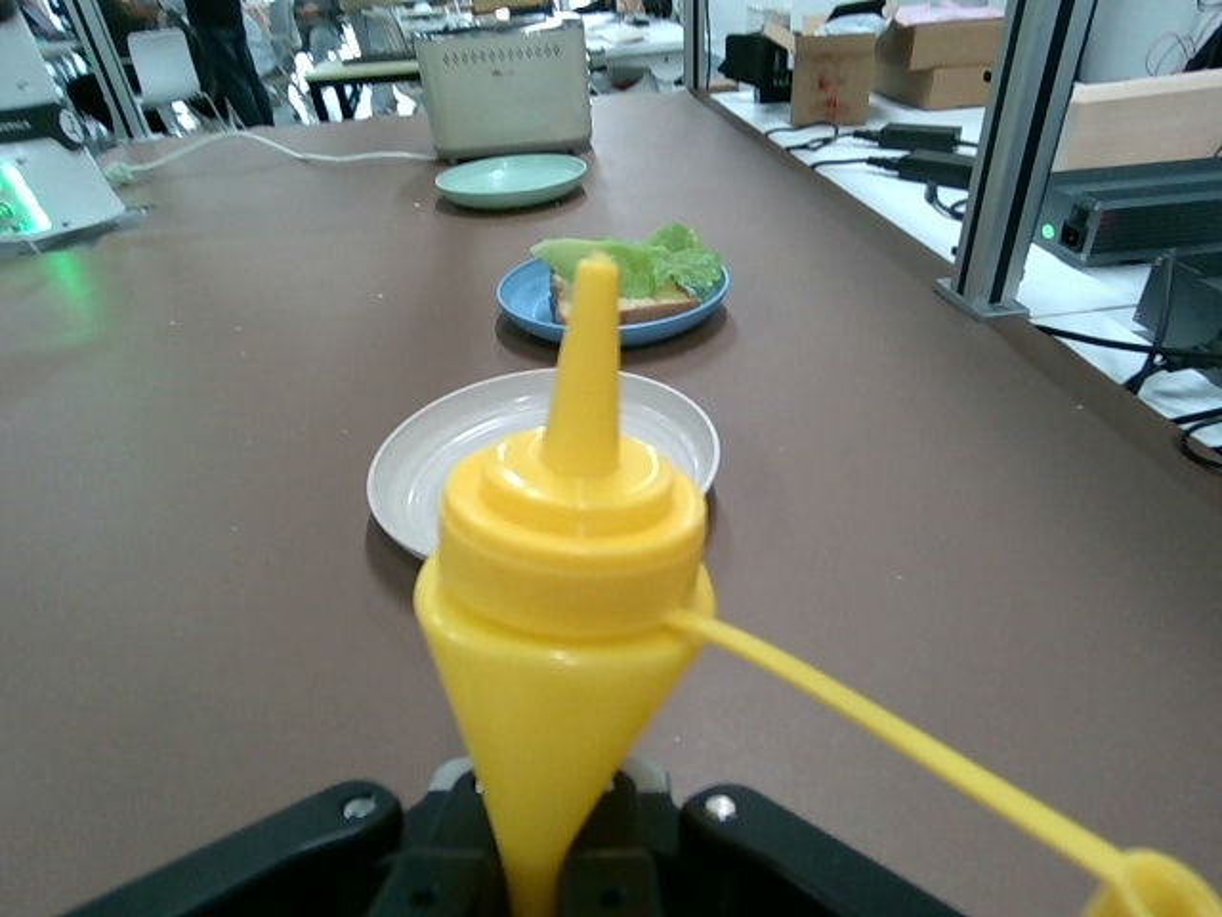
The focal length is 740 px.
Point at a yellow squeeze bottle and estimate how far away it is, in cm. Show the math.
Position in the image: (569, 545)
Endpoints: (441, 521), (690, 658)
Apparent size = √((690 - 441)² + (658 - 521)²) = 284 px
Real size ≈ 3.7 cm
Depth = focal length × real size / apparent size = 740 × 3.7 / 284 = 9.6 cm
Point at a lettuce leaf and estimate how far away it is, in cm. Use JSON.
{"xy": [673, 256], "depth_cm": 63.1}
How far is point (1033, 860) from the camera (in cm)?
24.7
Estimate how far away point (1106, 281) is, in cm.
65.2
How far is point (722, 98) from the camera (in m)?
1.529
